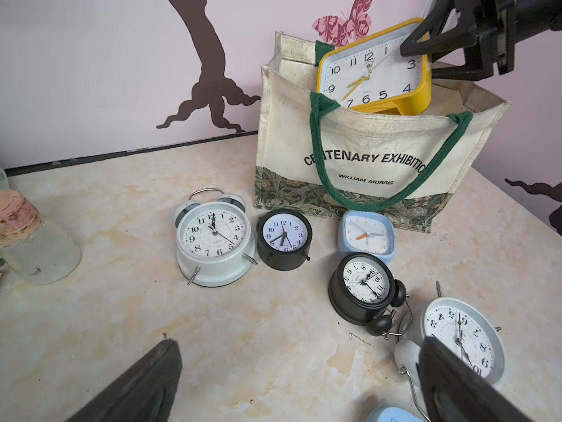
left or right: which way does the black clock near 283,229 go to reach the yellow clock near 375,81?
right
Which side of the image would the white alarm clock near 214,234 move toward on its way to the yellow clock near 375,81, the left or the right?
right
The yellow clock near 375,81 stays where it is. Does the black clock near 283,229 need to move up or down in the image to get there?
up
